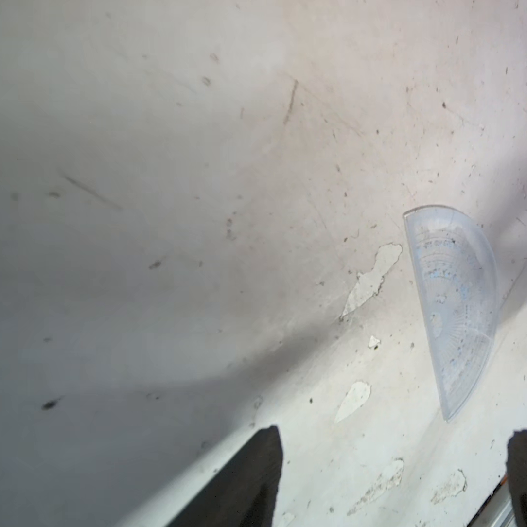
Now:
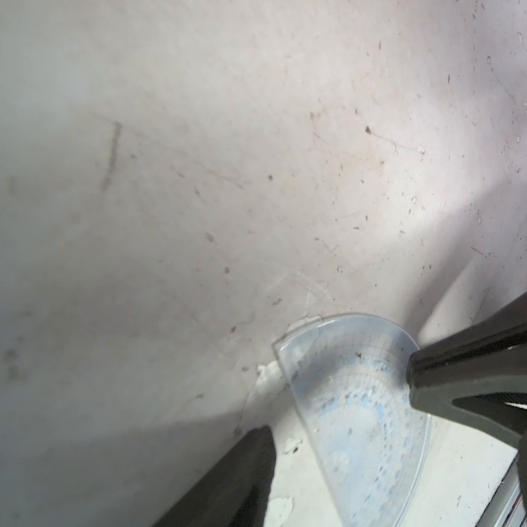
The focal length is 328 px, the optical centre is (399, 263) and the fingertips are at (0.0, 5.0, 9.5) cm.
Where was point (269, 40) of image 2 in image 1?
[385, 32]
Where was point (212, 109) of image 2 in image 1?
[347, 77]
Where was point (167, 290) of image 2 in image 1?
[311, 200]
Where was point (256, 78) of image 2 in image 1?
[375, 58]
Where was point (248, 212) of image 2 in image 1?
[362, 155]
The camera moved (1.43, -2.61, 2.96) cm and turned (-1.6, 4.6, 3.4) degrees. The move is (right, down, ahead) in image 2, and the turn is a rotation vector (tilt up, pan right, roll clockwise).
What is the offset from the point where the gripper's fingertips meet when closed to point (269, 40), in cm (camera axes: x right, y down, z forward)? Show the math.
In image 1: (385, 32)
Lens distortion: small
With the camera's turn undone = (385, 32) rotated by (1.6, -4.6, -3.4) degrees = (344, 18)
Shift in x = 344 - 269 = 75 px
Pixels from centre = 344 - 399 = -55 px
Depth = (focal length * move right - pixels from centre * move ahead) / shift = (328 * 1.43 - (-55) * 2.96) / 75 = (469.04 - (-162.8)) / 75 = 631.84 / 75 = 8.4 cm
Right of the camera ≈ -3.4 cm
Down from the camera ≈ -5.4 cm
Offset = (right, down, depth) - fingertips = (-3.4, -5.4, 8.4) - (0.0, 5.0, 9.5) = (-3.4, -10.4, -1.1) cm
Between the fingers? no
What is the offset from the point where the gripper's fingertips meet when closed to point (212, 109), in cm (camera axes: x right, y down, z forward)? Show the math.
In image 1: (347, 77)
Lens distortion: small
With the camera's turn undone = (347, 77) rotated by (1.6, -4.6, -3.4) degrees = (307, 66)
Shift in x = 307 - 212 = 95 px
Pixels from centre = 307 - 399 = -92 px
Depth = (focal length * move right - pixels from centre * move ahead) / shift = (328 * 1.43 - (-92) * 2.96) / 95 = (469.04 - (-272.32)) / 95 = 741.36 / 95 = 7.8 cm
Right of the camera ≈ -4.5 cm
Down from the camera ≈ -3.4 cm
Offset = (right, down, depth) - fingertips = (-4.5, -3.4, 7.8) - (0.0, 5.0, 9.5) = (-4.5, -8.4, -1.7) cm
Between the fingers? no
